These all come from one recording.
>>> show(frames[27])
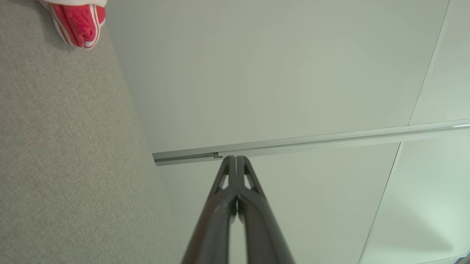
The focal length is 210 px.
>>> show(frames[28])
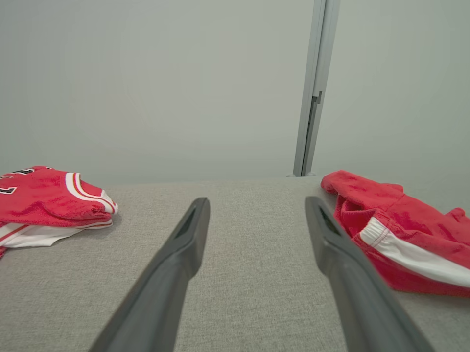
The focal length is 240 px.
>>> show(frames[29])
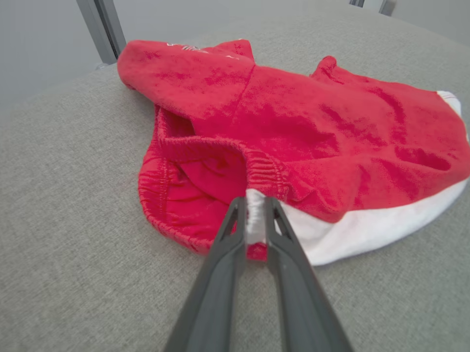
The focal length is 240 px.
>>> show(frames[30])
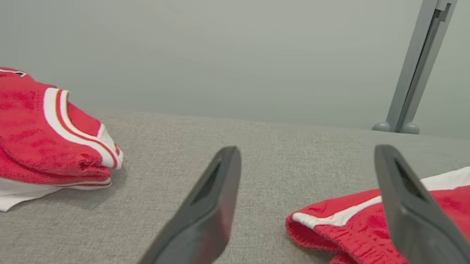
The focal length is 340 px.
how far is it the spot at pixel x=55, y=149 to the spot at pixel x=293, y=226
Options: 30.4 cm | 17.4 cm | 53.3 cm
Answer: 17.4 cm
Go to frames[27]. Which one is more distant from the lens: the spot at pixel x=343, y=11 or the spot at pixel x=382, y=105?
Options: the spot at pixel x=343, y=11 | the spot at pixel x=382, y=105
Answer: the spot at pixel x=382, y=105
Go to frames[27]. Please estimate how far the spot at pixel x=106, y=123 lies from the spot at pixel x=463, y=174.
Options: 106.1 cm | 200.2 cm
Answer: 106.1 cm
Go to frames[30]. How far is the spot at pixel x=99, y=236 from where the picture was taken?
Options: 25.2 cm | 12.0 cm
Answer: 25.2 cm
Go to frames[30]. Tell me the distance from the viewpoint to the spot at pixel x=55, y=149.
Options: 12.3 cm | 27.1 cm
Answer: 27.1 cm
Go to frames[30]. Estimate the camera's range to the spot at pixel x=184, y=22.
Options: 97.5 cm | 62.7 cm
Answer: 62.7 cm
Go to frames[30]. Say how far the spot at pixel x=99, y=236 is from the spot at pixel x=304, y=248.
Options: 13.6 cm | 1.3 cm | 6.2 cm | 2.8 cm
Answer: 13.6 cm
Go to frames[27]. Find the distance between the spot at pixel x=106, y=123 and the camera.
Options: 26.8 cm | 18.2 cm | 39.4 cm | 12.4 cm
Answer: 26.8 cm
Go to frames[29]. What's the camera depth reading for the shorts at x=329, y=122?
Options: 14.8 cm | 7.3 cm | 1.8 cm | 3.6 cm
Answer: 14.8 cm
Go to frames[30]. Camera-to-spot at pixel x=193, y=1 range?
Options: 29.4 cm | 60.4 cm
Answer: 60.4 cm
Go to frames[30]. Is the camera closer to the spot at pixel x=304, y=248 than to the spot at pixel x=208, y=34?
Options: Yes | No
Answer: Yes
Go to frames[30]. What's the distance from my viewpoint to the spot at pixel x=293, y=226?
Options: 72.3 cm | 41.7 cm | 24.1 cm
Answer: 24.1 cm
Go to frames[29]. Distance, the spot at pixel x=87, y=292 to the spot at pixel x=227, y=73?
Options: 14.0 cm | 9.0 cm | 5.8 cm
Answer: 14.0 cm
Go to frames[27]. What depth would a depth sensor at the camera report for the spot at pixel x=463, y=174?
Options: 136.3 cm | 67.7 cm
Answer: 67.7 cm
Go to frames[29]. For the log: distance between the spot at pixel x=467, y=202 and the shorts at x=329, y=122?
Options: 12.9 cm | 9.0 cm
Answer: 12.9 cm
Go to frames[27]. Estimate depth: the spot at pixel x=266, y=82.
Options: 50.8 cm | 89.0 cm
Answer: 50.8 cm
